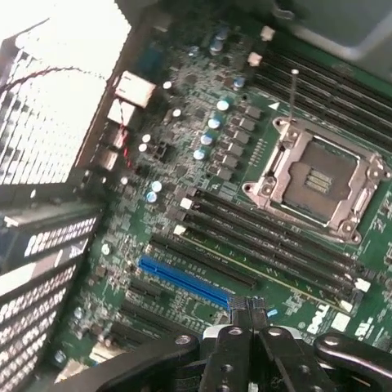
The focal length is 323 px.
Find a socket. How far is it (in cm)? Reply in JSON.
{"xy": [321, 181], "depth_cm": 25.3}
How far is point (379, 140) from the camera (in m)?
0.248
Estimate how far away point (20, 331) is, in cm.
20.3
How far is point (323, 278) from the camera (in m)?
0.255
